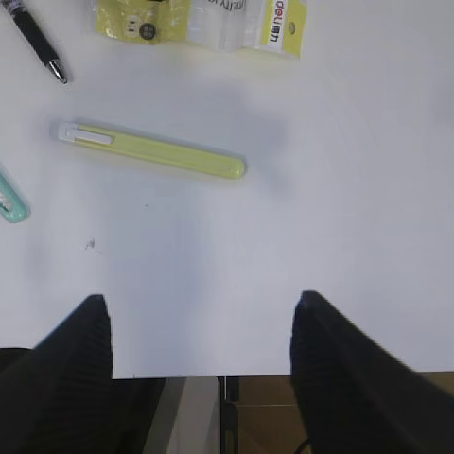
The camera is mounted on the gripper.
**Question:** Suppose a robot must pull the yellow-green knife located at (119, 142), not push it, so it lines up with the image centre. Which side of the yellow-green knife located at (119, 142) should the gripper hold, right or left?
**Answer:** right

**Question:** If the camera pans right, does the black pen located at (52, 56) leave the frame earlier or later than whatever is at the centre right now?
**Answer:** earlier

